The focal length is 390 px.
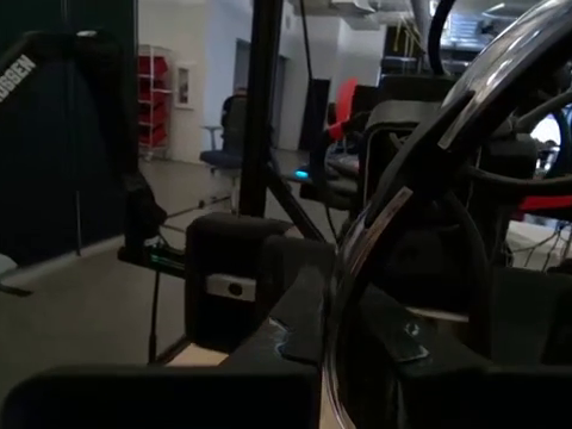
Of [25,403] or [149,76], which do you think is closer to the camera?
[25,403]

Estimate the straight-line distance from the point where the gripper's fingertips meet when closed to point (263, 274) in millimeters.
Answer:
56

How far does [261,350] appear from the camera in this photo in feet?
0.205

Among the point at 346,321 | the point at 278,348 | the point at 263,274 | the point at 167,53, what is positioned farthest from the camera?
the point at 167,53

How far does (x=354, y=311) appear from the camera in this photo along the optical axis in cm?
8.3

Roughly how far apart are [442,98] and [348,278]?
0.544ft

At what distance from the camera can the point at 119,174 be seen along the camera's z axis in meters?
0.712

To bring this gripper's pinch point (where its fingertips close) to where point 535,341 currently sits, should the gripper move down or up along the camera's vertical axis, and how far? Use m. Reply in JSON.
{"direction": "down", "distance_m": 0.023}

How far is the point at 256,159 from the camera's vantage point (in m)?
0.613

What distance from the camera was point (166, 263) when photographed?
28.22 inches

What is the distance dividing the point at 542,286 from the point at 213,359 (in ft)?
1.438

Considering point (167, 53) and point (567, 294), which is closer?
point (567, 294)

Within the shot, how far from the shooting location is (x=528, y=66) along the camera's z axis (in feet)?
0.200

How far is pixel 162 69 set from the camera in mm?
4316

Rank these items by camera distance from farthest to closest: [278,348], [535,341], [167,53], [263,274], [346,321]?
[167,53] → [263,274] → [535,341] → [346,321] → [278,348]

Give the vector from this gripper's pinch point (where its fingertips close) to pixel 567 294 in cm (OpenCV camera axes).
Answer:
(8.5, 0.8, 2.2)

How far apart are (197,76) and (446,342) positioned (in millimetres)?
4715

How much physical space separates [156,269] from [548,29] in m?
0.734

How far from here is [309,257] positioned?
0.496 feet

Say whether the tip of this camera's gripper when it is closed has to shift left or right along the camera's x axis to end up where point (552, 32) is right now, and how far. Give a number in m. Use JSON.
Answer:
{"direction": "right", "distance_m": 0.029}

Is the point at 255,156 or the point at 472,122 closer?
the point at 472,122

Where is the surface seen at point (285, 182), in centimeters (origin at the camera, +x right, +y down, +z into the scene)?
(-0.1, -5.1, 62.9)

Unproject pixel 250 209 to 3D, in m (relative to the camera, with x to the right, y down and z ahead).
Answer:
(-0.057, -0.009, 0.636)

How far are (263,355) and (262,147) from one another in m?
0.562

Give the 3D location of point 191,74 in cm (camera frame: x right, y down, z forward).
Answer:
(-106.3, -157.0, 437.7)

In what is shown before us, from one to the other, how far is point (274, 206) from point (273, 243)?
0.491 meters

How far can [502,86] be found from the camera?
0.063m
